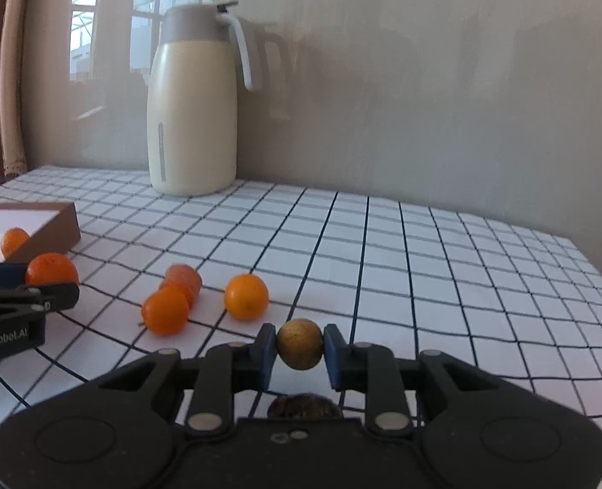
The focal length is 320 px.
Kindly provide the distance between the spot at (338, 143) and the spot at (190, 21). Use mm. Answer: 278
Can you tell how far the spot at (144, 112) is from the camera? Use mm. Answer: 499
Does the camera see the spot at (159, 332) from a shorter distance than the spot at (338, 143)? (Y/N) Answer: Y.
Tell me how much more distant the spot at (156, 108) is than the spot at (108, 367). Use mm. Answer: 201
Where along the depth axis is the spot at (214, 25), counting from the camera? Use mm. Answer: 333
